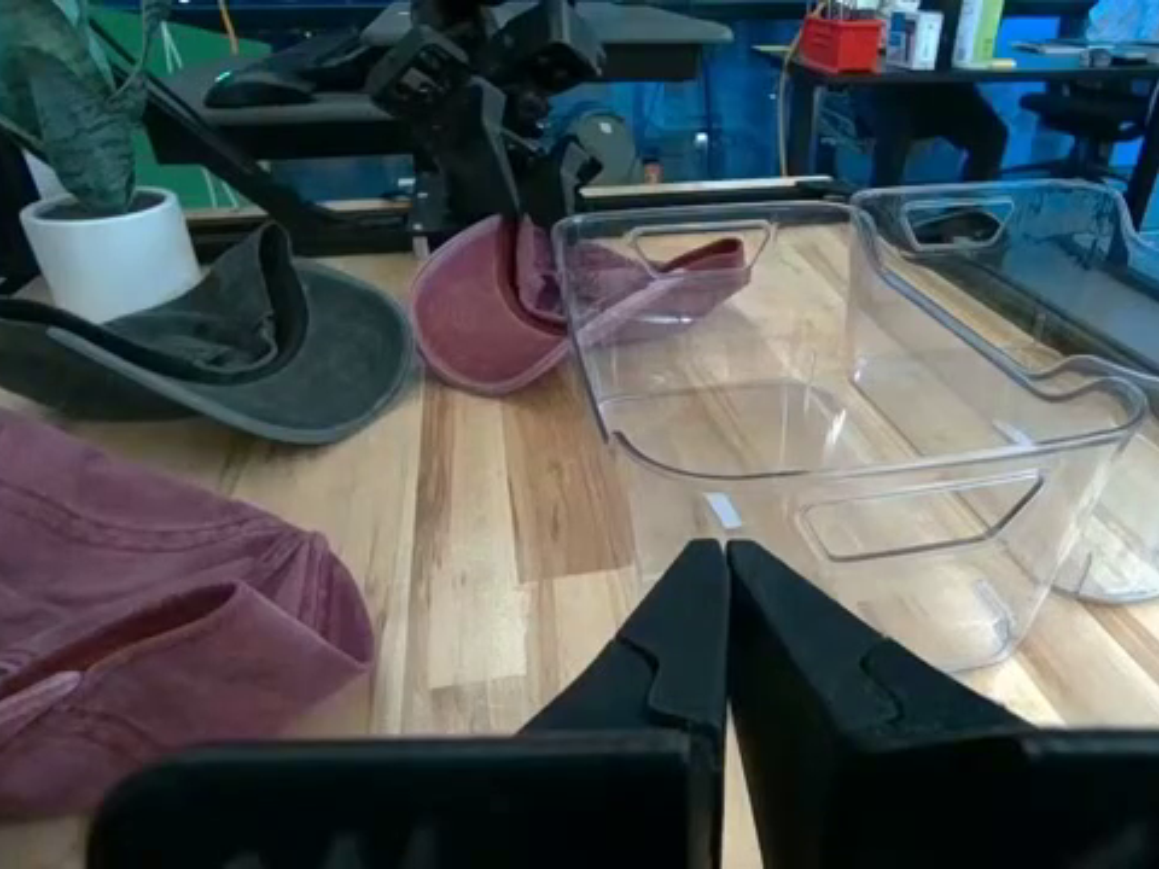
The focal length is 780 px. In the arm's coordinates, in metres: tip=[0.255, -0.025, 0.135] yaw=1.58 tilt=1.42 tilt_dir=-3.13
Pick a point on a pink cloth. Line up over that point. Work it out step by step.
Pink cloth: pixel (117, 623)
Where the gripper would land: below the picture
Error right in the picture ~ -0.175 m
Error up in the picture ~ 0.090 m
Picture right, in the arm's axes = (cos(yaw), sin(yaw)) = (cos(1.58), sin(1.58)) = (-0.009, 1.000)
Picture up, in the arm's axes = (-sin(yaw), cos(yaw)) = (-1.000, -0.009)
Move = error right * picture right + error up * picture up = -0.175 * (-0.009, 1.000) + 0.090 * (-1.000, -0.009) = (-0.088, -0.176) m
Goal = tip + move = (0.255, -0.025) + (-0.088, -0.176) = (0.167, -0.201) m
Length of the move = sqrt((-0.088)**2 + (-0.176)**2) = 0.197 m
Already lined up (within 0.02 m)? 0.197 >= 0.02, so no
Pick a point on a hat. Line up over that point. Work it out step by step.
Hat: pixel (271, 353)
Where the gripper would land: below the picture
Error right in the picture ~ -0.244 m
Error up in the picture ~ 0.347 m
Picture right, in the arm's axes = (cos(yaw), sin(yaw)) = (cos(1.58), sin(1.58)) = (-0.009, 1.000)
Picture up, in the arm's axes = (-sin(yaw), cos(yaw)) = (-1.000, -0.009)
Move = error right * picture right + error up * picture up = -0.244 * (-0.009, 1.000) + 0.347 * (-1.000, -0.009) = (-0.345, -0.247) m
Goal = tip + move = (0.255, -0.025) + (-0.345, -0.247) = (-0.090, -0.272) m
Length of the move = sqrt((-0.345)**2 + (-0.247)**2) = 0.424 m
Already lined up (within 0.02 m)? 0.424 >= 0.02, so no
